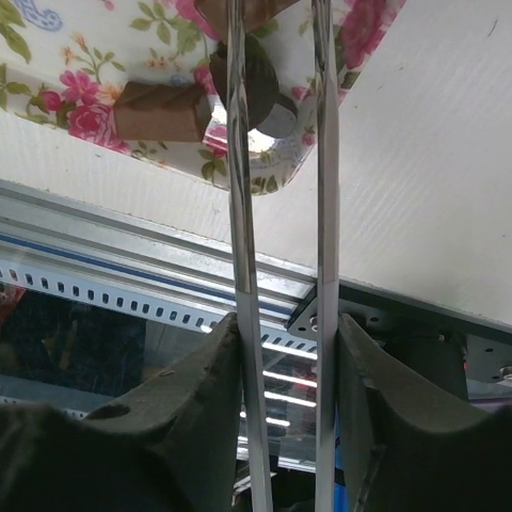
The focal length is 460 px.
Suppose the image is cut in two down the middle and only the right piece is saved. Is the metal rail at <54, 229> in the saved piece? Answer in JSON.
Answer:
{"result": "no"}
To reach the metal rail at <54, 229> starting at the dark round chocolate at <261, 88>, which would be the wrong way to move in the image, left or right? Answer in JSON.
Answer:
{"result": "right"}
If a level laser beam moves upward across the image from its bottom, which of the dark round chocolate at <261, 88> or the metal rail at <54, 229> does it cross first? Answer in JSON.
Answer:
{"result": "the metal rail"}
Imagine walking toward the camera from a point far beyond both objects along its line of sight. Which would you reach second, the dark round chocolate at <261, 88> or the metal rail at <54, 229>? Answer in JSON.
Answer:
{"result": "the dark round chocolate"}
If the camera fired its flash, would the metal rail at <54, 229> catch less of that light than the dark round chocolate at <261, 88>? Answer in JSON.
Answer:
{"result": "yes"}
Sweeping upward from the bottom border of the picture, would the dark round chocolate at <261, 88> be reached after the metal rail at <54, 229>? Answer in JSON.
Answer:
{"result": "yes"}
